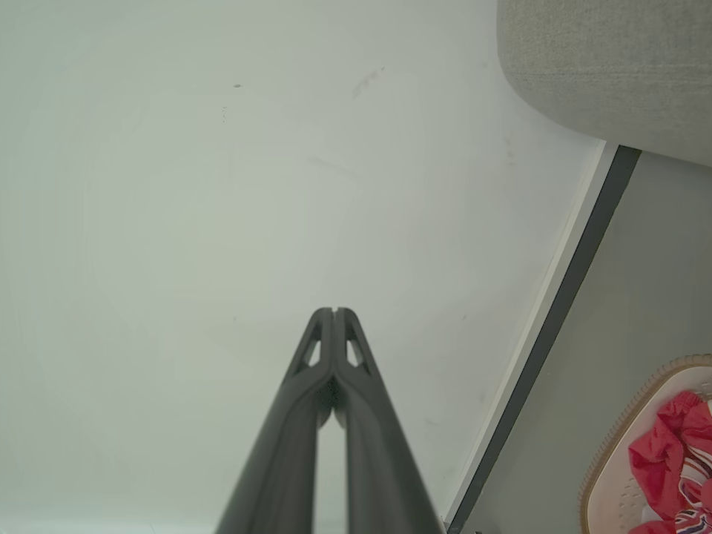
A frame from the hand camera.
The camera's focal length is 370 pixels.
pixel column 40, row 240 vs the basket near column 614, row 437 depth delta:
12.0 cm
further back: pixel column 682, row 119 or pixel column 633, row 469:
pixel column 633, row 469
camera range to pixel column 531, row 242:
62.4 cm
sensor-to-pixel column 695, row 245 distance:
48.3 cm
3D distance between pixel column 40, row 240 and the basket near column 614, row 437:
82.7 cm
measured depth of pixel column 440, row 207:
57.8 cm
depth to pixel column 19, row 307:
56.2 cm
